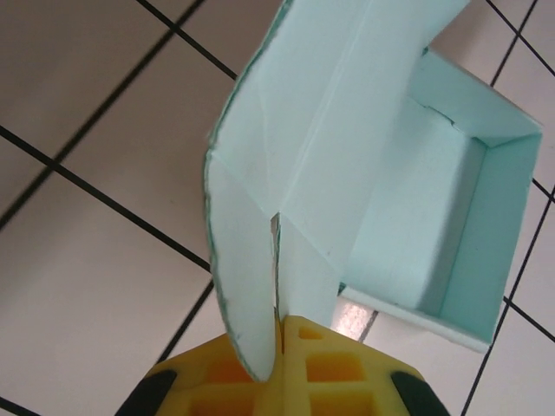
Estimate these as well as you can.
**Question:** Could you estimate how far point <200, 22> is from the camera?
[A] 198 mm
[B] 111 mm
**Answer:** A

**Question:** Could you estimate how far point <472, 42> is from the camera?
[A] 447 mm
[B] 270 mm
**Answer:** B

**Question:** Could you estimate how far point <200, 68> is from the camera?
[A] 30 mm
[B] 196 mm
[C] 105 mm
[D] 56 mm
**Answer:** B

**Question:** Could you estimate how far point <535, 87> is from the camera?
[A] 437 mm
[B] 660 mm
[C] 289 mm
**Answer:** C

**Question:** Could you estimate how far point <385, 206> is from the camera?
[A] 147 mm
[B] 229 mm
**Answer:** B

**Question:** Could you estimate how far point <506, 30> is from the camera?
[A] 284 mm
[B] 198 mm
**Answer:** A

